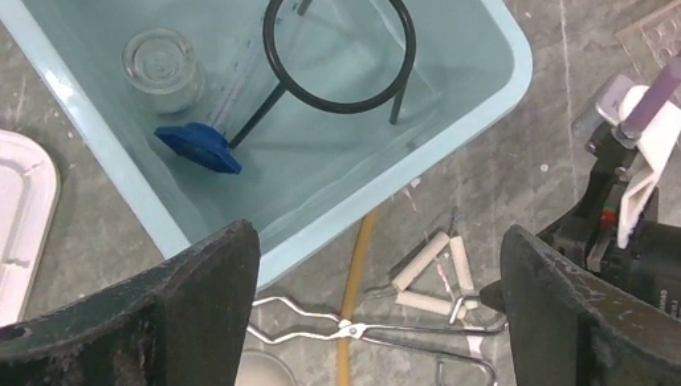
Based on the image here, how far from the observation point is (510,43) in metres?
0.30

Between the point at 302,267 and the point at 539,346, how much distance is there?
315mm

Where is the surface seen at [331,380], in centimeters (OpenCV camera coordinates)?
(-0.5, 13.0, 41.0)

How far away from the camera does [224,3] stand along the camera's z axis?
415 millimetres

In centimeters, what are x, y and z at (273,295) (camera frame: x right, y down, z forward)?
(-4.5, 7.0, 40.7)

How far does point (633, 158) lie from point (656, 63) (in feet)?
0.82

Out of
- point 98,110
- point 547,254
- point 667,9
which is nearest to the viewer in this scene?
point 547,254

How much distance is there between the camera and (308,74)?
423 millimetres

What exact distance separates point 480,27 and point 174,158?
20.5 centimetres

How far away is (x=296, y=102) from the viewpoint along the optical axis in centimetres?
42.0

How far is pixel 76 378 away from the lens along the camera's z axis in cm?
7.2

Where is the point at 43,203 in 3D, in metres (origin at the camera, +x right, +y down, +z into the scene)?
(-0.184, 0.006, 0.377)

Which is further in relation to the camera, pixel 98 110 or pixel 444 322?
pixel 444 322

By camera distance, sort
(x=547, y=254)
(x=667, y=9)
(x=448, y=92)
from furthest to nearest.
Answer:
(x=667, y=9) → (x=448, y=92) → (x=547, y=254)

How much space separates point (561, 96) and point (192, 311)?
42.7cm

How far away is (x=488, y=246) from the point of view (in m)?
0.44

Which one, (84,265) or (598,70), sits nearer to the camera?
(84,265)

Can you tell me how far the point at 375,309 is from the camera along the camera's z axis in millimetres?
420

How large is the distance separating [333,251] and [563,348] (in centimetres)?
33.1

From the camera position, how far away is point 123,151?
0.26m

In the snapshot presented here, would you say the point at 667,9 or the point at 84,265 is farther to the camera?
the point at 667,9

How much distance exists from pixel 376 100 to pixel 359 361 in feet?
0.67

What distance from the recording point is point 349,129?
426mm
